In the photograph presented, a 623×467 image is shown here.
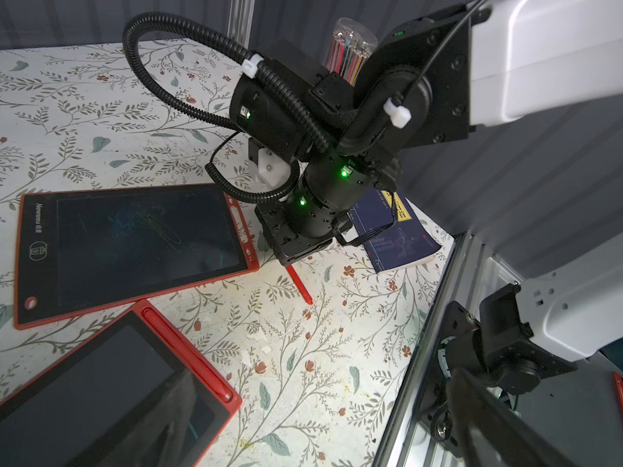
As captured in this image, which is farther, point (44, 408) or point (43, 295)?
point (43, 295)

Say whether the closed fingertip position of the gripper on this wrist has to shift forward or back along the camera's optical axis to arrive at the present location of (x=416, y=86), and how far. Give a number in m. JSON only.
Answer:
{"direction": "forward", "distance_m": 0.031}

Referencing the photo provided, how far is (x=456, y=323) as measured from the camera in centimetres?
41.1

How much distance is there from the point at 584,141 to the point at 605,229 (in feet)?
0.506

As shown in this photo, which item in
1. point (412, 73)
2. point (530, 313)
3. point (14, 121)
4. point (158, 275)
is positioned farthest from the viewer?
point (14, 121)

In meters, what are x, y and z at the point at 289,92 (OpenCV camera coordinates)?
(-0.014, -0.087, 0.173)

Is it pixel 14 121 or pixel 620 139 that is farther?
pixel 620 139

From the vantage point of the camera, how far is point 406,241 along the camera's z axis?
0.453m

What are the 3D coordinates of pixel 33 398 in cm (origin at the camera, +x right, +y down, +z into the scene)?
(-21.9, 12.2, 21.4)

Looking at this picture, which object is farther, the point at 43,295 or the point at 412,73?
the point at 43,295

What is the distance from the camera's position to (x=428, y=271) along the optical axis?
46.1 centimetres

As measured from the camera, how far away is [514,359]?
10.31 inches

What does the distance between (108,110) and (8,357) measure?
1.048 ft

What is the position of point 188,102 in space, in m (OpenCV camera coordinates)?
(-0.217, -0.217, 0.469)

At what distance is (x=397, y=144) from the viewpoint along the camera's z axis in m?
0.149

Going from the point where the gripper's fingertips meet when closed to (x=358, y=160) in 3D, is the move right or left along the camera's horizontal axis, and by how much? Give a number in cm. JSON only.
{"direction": "right", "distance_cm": 3.0}

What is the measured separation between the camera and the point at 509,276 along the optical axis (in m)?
0.545

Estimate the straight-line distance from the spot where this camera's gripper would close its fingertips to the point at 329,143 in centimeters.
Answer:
13.8

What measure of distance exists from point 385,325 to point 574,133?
41.2 centimetres

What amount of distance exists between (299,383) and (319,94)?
0.269m

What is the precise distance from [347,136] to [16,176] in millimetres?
379

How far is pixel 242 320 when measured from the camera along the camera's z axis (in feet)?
1.001

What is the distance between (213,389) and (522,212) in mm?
585

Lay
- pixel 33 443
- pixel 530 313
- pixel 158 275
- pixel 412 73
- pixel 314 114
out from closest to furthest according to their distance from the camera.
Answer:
pixel 412 73 → pixel 314 114 → pixel 33 443 → pixel 530 313 → pixel 158 275

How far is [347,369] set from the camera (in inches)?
12.56

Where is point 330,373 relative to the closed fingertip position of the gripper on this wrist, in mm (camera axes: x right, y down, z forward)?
(20, 105, 214)

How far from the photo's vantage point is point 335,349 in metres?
0.326
